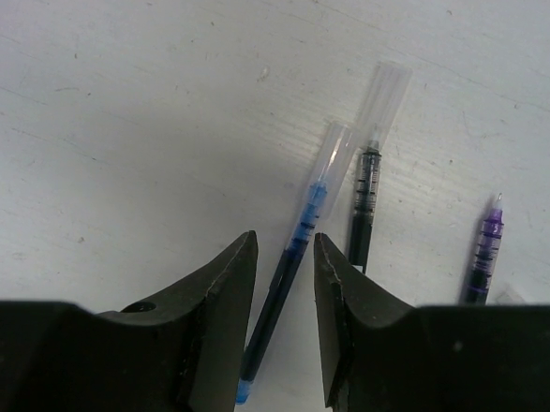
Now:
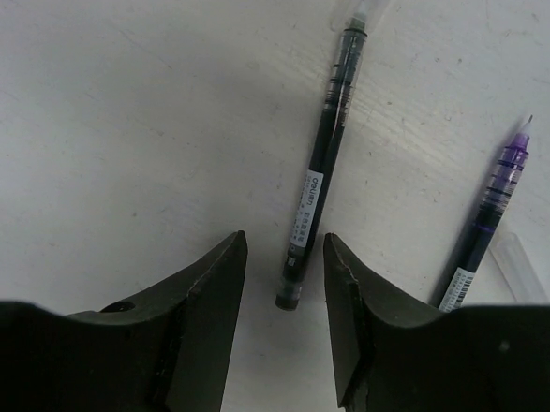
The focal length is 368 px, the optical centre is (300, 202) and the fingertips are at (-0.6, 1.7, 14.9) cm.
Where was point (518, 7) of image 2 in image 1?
[489, 116]
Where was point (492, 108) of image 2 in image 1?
[484, 193]
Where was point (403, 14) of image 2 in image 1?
[401, 132]
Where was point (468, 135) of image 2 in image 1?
[467, 216]
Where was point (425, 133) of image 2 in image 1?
[432, 219]
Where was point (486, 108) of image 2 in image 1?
[478, 193]
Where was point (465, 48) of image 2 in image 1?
[453, 151]
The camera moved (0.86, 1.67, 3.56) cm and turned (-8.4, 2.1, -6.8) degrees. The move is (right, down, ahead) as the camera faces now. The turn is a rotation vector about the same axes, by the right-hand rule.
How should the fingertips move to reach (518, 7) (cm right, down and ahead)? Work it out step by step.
Match in image 1: (489, 116)
Lens distortion: small
With the camera's turn undone = (489, 116) rotated by (8.4, -2.1, 6.8) degrees = (492, 82)
Disparity in y = 82 - 7 = 75 px
Pixels from centre = 82 - 202 = -120 px
Depth = (focal length * move down - pixels from centre * move ahead) / disparity = (368 * 1.67 - (-120) * 3.56) / 75 = (614.56 - (-427.2)) / 75 = 1041.76 / 75 = 13.9 cm
Right of the camera ~ 8.4 cm
Down from the camera ~ -7.5 cm
From the fingertips = (right, down, depth) - fingertips = (8.4, -7.5, 13.9) - (-0.6, 1.7, 14.9) = (9.0, -9.2, -1.0) cm
Between the fingers? no
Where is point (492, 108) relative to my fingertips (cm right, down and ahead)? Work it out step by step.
Match in image 1: (484, 193)
Lens distortion: small
With the camera's turn undone = (484, 193) rotated by (8.4, -2.1, 6.8) degrees = (472, 160)
Disparity in y = 160 - 108 = 52 px
Pixels from centre = 160 - 202 = -42 px
Depth = (focal length * move down - pixels from centre * move ahead) / disparity = (368 * 1.67 - (-42) * 3.56) / 52 = (614.56 - (-149.52)) / 52 = 764.08 / 52 = 14.7 cm
Right of the camera = (x - centre x) * depth / focal length = (492 - 300) * 14.7 / 368 = 7.7 cm
Down from the camera = (y - centre y) * depth / focal length = (108 - 202) * 14.7 / 368 = -3.8 cm
From the fingertips = (right, down, depth) - fingertips = (7.7, -3.8, 14.7) - (-0.6, 1.7, 14.9) = (8.3, -5.5, -0.2) cm
Between the fingers? no
